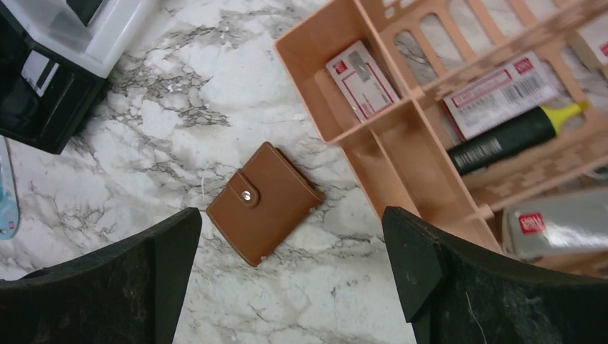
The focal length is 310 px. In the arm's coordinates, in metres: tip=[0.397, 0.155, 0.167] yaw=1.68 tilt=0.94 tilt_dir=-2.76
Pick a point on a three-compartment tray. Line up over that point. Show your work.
Three-compartment tray: at (396, 145)
Where the gripper would land: (352, 194)
Offset right in the image ~ 0.041 m
Offset up in the image ~ 0.044 m
Image right, in the arm's axes = (cos(yaw), sin(yaw)) = (cos(1.68), sin(1.68)) = (-0.109, 0.994)
Image up, in the arm's axes = (-sin(yaw), cos(yaw)) = (-0.994, -0.109)
Move = offset right * image right + offset up * image up = 0.041 * (-0.109, 0.994) + 0.044 * (-0.994, -0.109) = (-0.048, 0.036) m
Goal = tip + move = (0.397, 0.155) + (-0.048, 0.036) = (0.349, 0.191) m
Length of the move = sqrt((-0.048)**2 + 0.036**2) = 0.060 m
Lined up before the move (within 0.02 m)? 0.060 >= 0.02, so no
